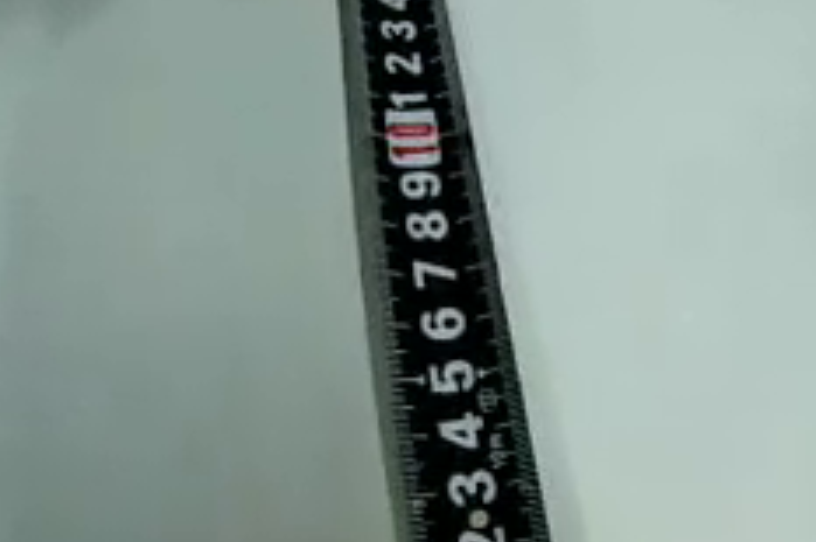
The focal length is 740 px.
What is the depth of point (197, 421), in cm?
14.2
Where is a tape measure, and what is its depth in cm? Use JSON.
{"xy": [464, 463], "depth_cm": 11.6}
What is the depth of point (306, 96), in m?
0.17
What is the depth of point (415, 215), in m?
0.14
